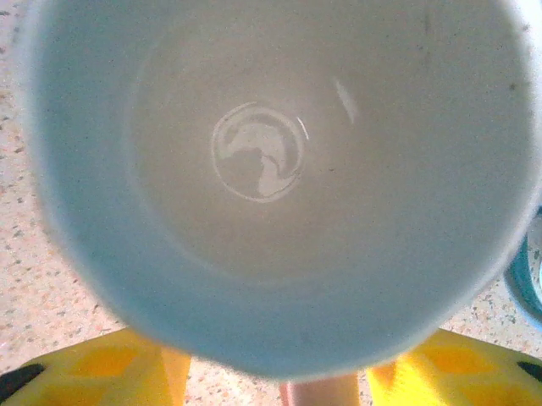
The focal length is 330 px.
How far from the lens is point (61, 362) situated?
65mm

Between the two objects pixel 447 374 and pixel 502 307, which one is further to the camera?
pixel 502 307

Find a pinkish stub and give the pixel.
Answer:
(318, 393)

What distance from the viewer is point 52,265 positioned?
154 mm

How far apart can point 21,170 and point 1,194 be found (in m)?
0.014

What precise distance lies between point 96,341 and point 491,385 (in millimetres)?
79

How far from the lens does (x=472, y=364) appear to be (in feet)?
0.221

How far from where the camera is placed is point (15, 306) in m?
0.154

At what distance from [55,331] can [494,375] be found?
0.176m

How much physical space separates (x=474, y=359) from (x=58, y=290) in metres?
0.168

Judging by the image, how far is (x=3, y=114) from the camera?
14.5 cm

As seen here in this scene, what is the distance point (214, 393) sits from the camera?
16.9cm

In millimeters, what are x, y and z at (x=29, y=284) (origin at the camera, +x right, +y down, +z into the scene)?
(-114, 37, 153)

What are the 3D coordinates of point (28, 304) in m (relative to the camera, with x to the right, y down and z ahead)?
(-0.115, 0.046, 0.154)

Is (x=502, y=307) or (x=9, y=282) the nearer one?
(x=9, y=282)

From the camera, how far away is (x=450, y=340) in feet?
0.235

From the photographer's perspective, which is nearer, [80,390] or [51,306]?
[80,390]

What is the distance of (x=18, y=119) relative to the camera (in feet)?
0.479
